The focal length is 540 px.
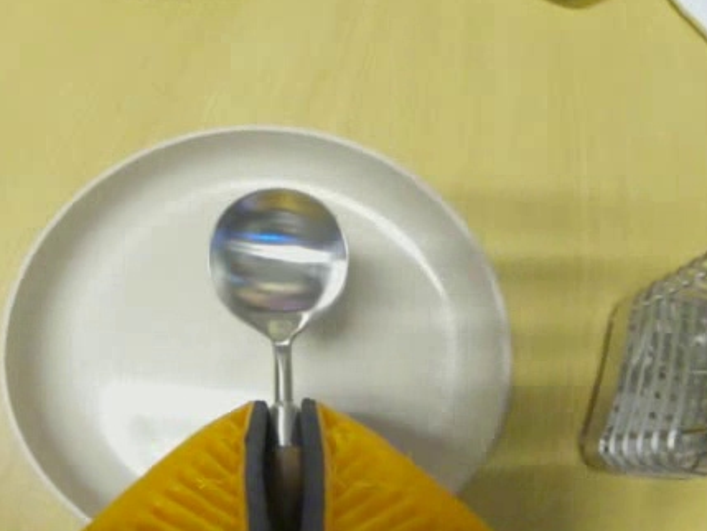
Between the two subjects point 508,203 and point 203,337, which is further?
point 508,203

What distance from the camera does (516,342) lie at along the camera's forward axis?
9.98 inches

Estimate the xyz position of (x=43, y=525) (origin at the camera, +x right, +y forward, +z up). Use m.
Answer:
(-0.142, 0.200, -0.150)

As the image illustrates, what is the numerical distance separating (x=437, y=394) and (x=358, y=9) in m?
0.289

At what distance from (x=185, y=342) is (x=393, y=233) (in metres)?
0.112

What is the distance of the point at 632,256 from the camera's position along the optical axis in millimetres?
272

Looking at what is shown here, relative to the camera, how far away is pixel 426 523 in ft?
0.303

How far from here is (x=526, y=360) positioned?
250 millimetres

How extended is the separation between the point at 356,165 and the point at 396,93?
8.6cm

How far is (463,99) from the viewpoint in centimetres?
30.7

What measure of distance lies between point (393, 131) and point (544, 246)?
0.112 m

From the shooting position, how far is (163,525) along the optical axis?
8.6 centimetres

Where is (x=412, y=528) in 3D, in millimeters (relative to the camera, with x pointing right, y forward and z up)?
(12, 91, -57)

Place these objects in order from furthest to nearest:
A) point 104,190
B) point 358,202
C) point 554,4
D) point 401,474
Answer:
point 554,4, point 358,202, point 104,190, point 401,474

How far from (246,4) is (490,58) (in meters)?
0.175

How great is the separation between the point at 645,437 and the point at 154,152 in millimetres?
260

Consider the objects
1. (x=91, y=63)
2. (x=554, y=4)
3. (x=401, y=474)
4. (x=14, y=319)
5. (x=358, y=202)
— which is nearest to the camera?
(x=401, y=474)

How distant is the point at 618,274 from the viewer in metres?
0.267

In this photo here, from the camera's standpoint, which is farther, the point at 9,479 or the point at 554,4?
the point at 554,4

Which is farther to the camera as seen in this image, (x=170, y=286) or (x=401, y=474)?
(x=170, y=286)

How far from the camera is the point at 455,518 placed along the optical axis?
3.69 inches

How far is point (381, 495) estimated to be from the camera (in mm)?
103

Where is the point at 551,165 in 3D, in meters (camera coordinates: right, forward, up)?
(0.115, 0.292, 0.063)
